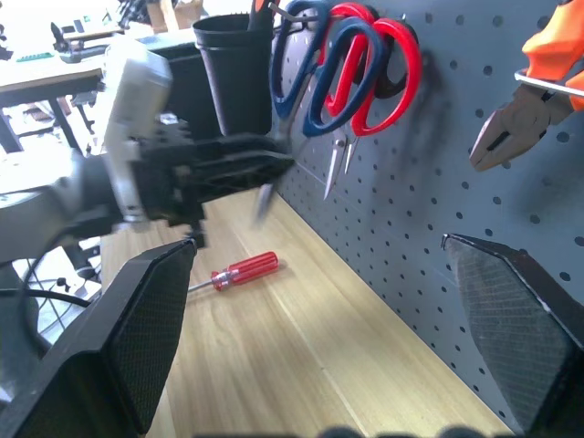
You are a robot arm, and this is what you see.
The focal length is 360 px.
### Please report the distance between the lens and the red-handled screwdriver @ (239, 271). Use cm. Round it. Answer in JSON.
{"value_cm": 43}

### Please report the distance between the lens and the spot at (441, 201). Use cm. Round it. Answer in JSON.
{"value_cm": 26}

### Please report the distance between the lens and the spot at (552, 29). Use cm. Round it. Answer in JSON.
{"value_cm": 13}

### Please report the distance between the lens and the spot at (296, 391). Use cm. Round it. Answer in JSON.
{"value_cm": 31}

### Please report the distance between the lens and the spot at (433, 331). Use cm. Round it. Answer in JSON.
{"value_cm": 32}

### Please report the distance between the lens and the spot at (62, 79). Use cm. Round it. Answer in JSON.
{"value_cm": 107}

